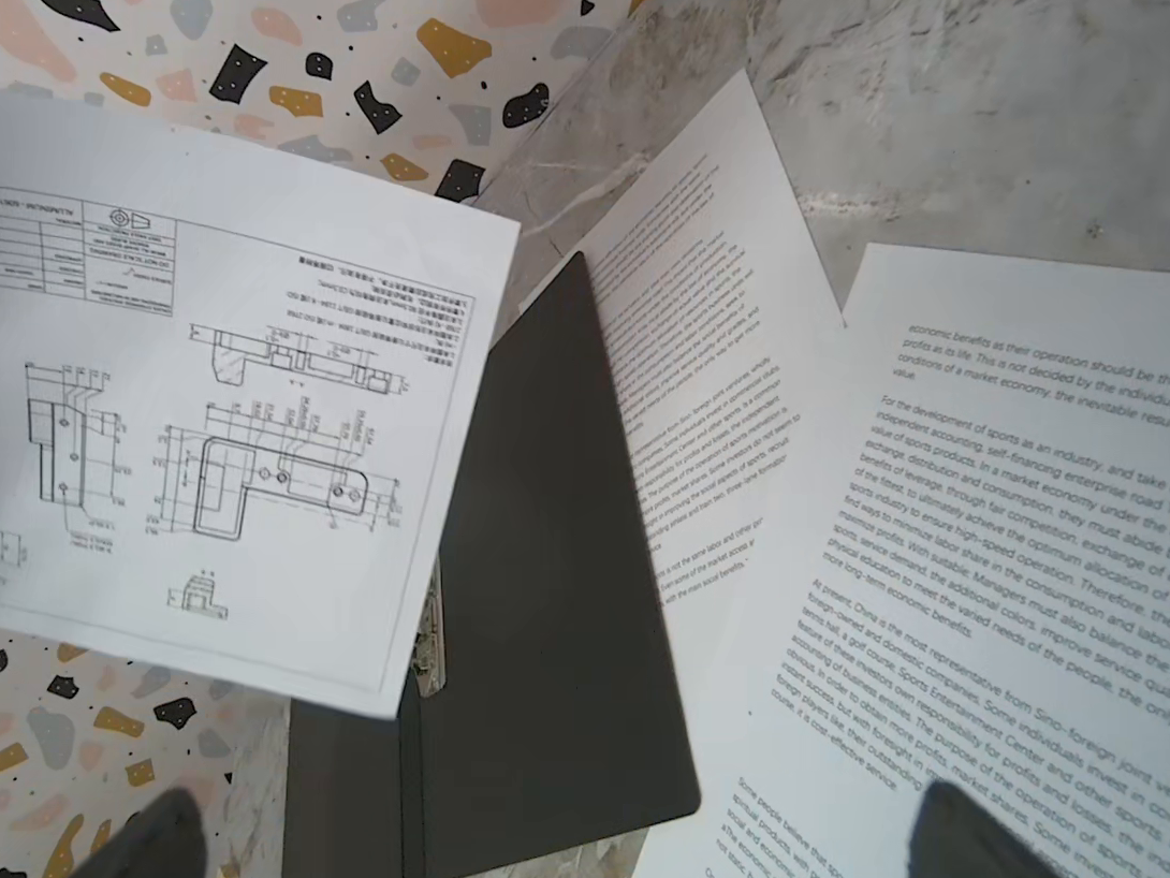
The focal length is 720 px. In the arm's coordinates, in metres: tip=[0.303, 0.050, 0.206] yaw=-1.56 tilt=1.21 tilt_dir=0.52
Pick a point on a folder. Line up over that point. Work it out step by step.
Folder: at (550, 554)
Spot straight below the gripper: (1094, 814)
Error right in the picture ≈ -0.239 m
Error up in the picture ≈ 0.128 m
Picture right, in the arm's axes = (cos(yaw), sin(yaw)) = (cos(-1.56), sin(-1.56)) = (0.011, -1.000)
Picture up, in the arm's axes = (-sin(yaw), cos(yaw)) = (1.000, 0.011)
Move = error right * picture right + error up * picture up = -0.239 * (0.011, -1.000) + 0.128 * (1.000, 0.011) = (0.125, 0.240) m
Goal = tip + move = (0.303, 0.050) + (0.125, 0.240) = (0.428, 0.290) m
Distance to move = sqrt(0.125^2 + 0.240^2) = 0.271 m
Already lined up (within 0.02 m)? 0.271 >= 0.02, so no
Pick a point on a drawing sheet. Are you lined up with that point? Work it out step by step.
Drawing sheet: at (45, 398)
Spot straight below the gripper: (1094, 814)
Error right in the picture ≈ -0.159 m
Error up in the picture ≈ 0.106 m
Picture right, in the arm's axes = (cos(yaw), sin(yaw)) = (cos(-1.56), sin(-1.56)) = (0.011, -1.000)
Picture up, in the arm's axes = (-sin(yaw), cos(yaw)) = (1.000, 0.011)
Move = error right * picture right + error up * picture up = -0.159 * (0.011, -1.000) + 0.106 * (1.000, 0.011) = (0.104, 0.160) m
Goal = tip + move = (0.303, 0.050) + (0.104, 0.160) = (0.407, 0.210) m
Distance to move = sqrt(0.104^2 + 0.160^2) = 0.191 m
Lined up (within 0.02 m)? 0.191 >= 0.02, so no
